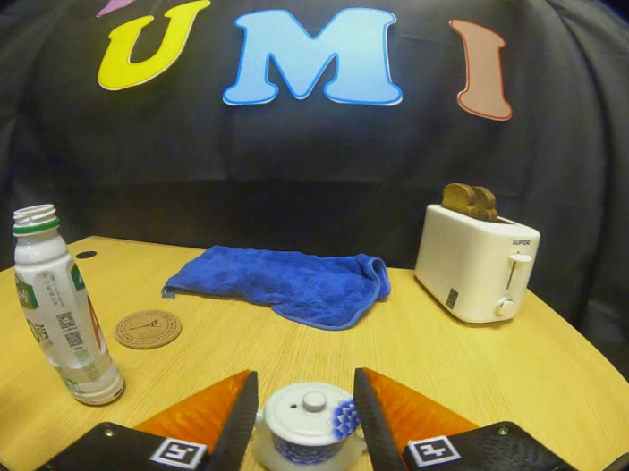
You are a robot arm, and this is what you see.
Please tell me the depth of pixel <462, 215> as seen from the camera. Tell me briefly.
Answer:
The scene depth at pixel <462, 215> is 0.41m.
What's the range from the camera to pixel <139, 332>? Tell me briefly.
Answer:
Pixel <139, 332> has a depth from the camera of 0.29m.
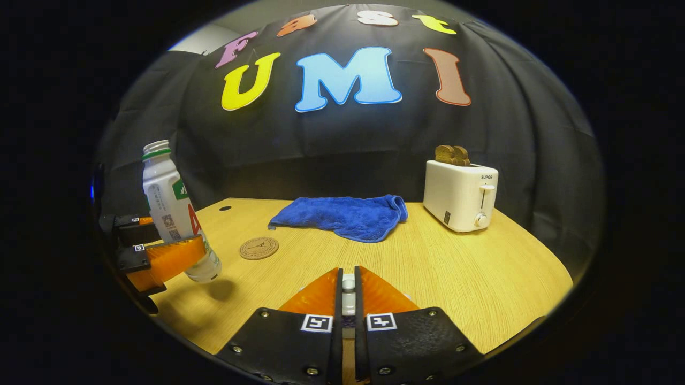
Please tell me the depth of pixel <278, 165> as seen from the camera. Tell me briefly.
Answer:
The scene depth at pixel <278, 165> is 0.63m.
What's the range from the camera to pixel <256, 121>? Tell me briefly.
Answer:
Pixel <256, 121> has a depth from the camera of 0.58m.
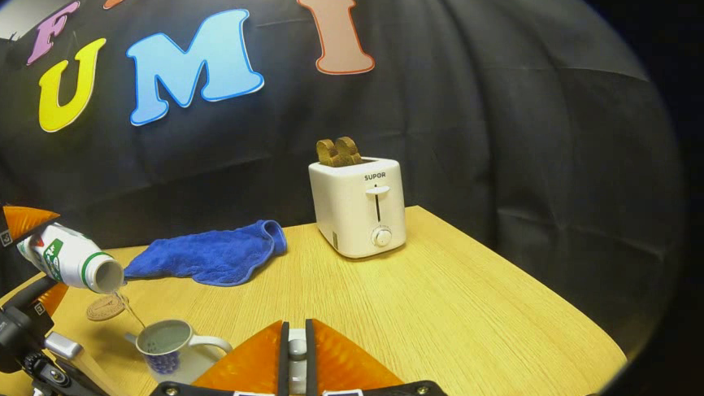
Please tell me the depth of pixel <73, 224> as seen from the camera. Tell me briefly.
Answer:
The scene depth at pixel <73, 224> is 0.46m.
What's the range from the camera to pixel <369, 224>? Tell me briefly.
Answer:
Pixel <369, 224> has a depth from the camera of 0.41m.
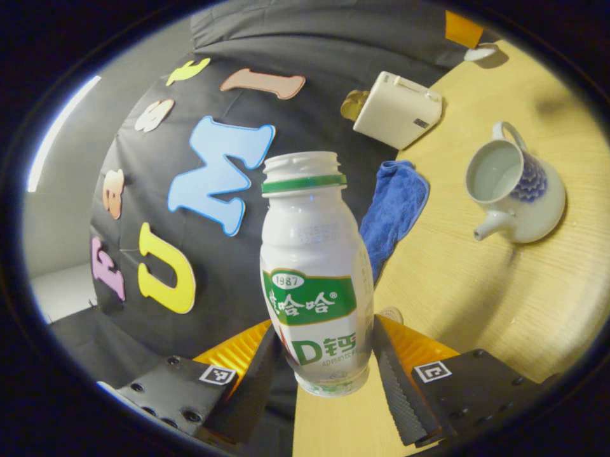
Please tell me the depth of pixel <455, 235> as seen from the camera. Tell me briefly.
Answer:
The scene depth at pixel <455, 235> is 0.22m.
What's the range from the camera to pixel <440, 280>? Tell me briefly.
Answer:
Pixel <440, 280> has a depth from the camera of 0.22m.
